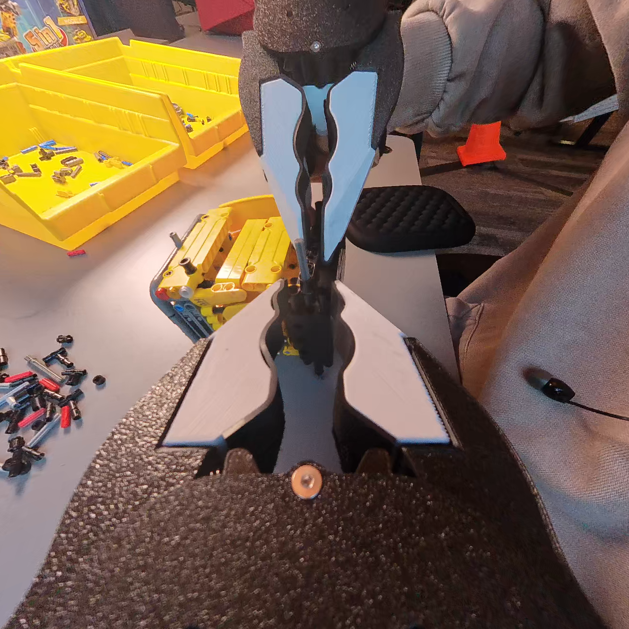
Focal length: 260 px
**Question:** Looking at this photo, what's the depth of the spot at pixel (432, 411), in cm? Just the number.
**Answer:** 7.0

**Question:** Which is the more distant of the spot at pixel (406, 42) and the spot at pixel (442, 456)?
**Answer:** spot at pixel (406, 42)

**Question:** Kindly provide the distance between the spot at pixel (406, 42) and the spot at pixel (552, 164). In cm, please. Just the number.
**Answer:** 293.6

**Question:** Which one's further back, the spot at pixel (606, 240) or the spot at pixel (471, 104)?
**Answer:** spot at pixel (471, 104)

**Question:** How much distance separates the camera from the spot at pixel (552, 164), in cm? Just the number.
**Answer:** 218.4

